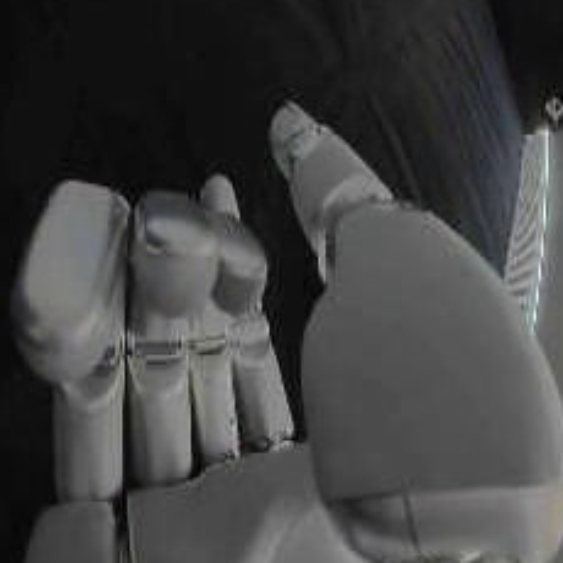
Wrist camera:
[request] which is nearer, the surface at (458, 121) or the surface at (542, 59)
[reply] the surface at (458, 121)
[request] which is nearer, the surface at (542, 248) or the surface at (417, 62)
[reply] the surface at (417, 62)
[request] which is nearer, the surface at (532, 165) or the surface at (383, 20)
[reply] the surface at (383, 20)
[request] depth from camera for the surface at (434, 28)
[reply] 124 cm
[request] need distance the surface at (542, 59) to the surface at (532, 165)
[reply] 75 cm
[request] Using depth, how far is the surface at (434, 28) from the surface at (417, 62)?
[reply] 31 cm
